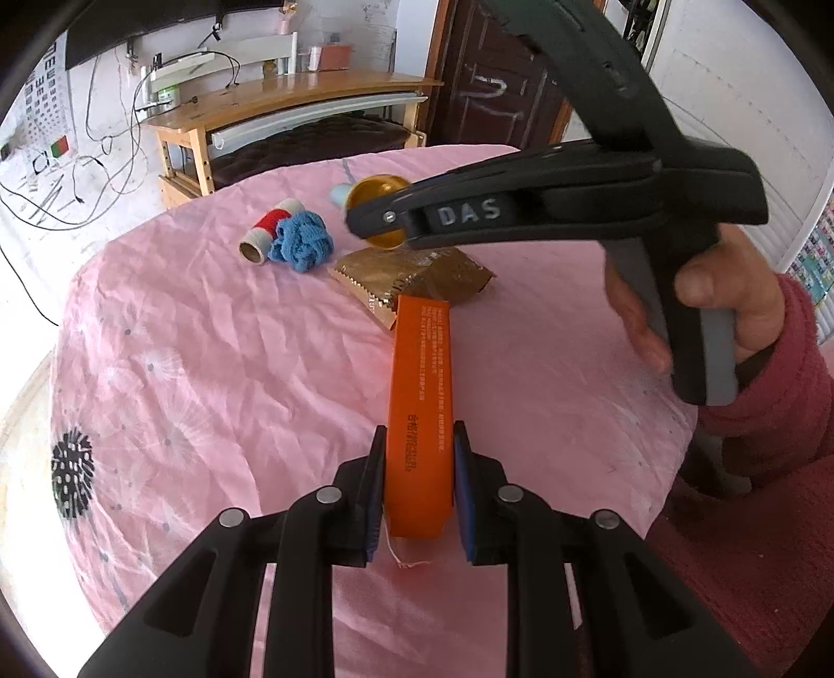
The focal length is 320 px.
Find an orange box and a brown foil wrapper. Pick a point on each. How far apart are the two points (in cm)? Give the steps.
Orange box: pixel (418, 452), depth: about 10.0 cm
Brown foil wrapper: pixel (375, 274), depth: about 16.4 cm
Difference in the image plane: about 7.8 cm
Depth difference = 16.4 - 10.0 = 6.4 cm
Straight-line distance = sqrt(difference in the image plane^2 + depth difference^2) = sqrt(7.8^2 + 6.4^2) = 10.1 cm
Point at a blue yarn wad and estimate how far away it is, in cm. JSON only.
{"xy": [302, 243], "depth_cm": 17.0}
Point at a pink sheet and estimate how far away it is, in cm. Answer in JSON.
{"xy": [212, 382], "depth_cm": 12.8}
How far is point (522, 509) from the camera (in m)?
0.07
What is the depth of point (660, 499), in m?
0.12
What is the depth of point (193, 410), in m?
0.12
